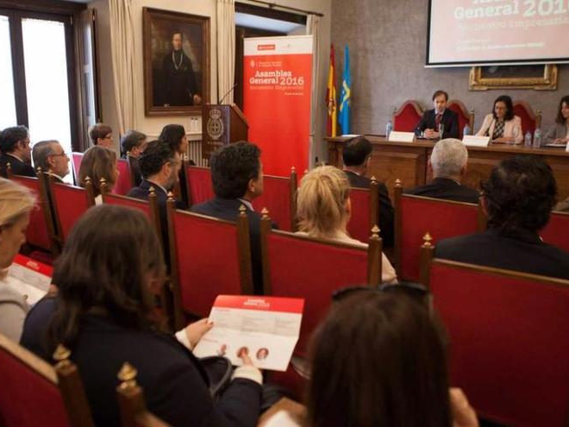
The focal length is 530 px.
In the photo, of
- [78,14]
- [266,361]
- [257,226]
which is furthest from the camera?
[78,14]

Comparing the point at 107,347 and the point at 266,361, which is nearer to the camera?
the point at 107,347

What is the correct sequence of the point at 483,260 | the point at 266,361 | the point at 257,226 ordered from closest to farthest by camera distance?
the point at 266,361 → the point at 483,260 → the point at 257,226

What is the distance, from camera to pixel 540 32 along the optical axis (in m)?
6.38

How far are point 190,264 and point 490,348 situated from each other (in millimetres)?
1244

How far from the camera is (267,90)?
672cm

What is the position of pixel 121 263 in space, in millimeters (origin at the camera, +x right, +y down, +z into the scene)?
(-328, 101, 1062)

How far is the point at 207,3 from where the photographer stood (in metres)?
6.59

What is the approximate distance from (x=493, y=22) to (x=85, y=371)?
6995mm

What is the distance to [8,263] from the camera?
1587 millimetres

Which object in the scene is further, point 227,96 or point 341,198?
point 227,96

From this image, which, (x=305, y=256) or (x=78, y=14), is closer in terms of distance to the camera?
(x=305, y=256)

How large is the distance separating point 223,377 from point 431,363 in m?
0.83

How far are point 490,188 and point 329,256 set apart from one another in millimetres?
612

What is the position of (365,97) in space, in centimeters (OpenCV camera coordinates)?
(126, -180, 829)

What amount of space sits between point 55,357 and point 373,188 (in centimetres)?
220

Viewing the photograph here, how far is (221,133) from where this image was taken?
588 centimetres

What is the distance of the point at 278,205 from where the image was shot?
3.46 m

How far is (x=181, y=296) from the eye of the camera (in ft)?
7.71

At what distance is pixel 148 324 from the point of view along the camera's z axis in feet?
3.58

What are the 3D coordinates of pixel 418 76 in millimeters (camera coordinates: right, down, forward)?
(1926, -1971, 7649)

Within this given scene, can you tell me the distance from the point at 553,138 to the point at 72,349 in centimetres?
644

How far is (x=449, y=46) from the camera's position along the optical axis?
23.5 ft
